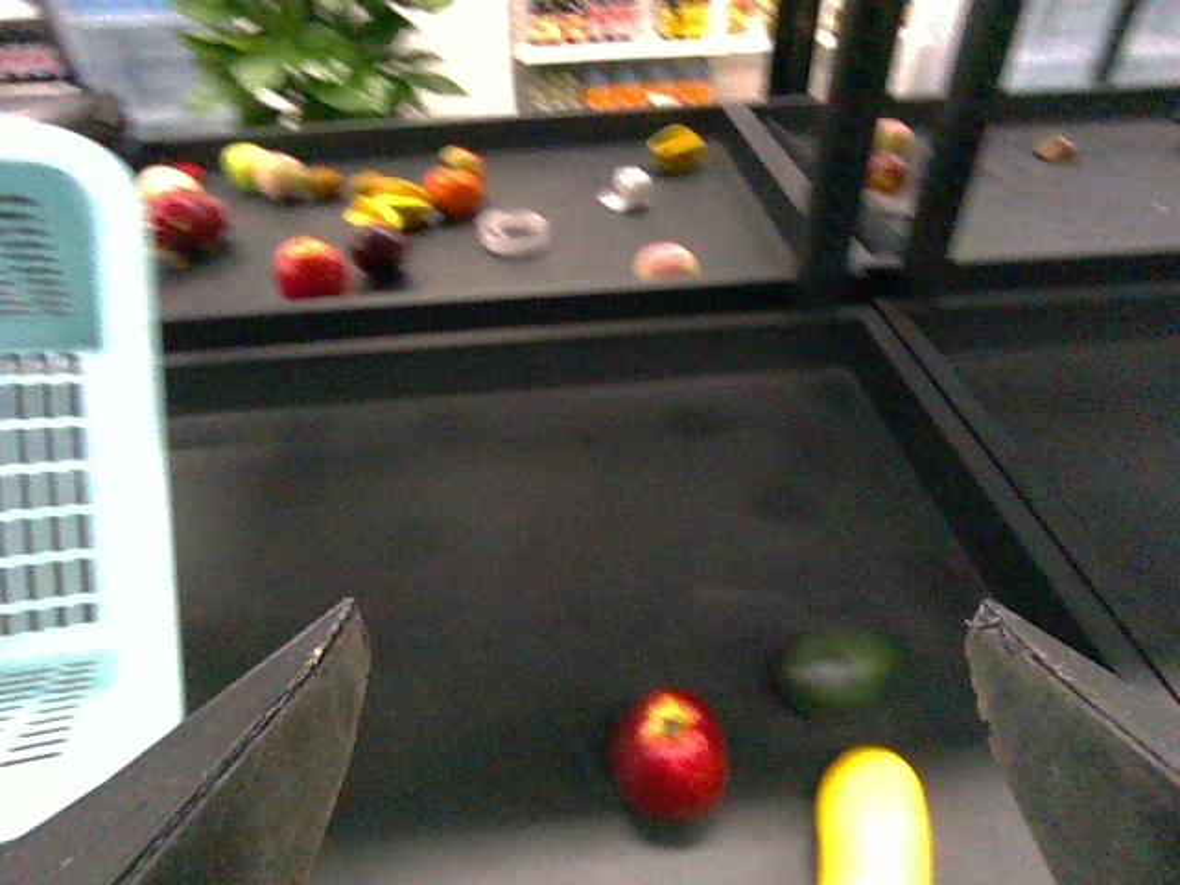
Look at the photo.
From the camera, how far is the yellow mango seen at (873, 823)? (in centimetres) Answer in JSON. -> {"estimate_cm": 42.7}
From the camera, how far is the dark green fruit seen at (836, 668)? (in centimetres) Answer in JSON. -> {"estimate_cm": 50.3}
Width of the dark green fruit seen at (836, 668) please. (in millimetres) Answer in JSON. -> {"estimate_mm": 52}
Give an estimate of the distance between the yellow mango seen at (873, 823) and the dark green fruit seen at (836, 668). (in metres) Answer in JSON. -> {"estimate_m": 0.102}
